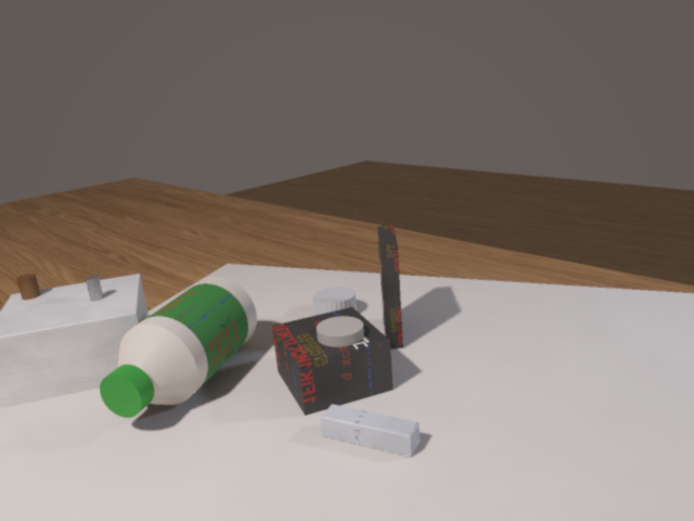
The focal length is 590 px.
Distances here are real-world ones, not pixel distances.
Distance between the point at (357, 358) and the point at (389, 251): 8.8cm
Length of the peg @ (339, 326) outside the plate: 0.7cm
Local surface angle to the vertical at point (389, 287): 0 degrees
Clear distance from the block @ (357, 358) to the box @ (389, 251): 2.1cm
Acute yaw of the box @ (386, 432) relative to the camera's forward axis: 62 degrees
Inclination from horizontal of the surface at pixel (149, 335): 35 degrees
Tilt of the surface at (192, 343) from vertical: 31 degrees
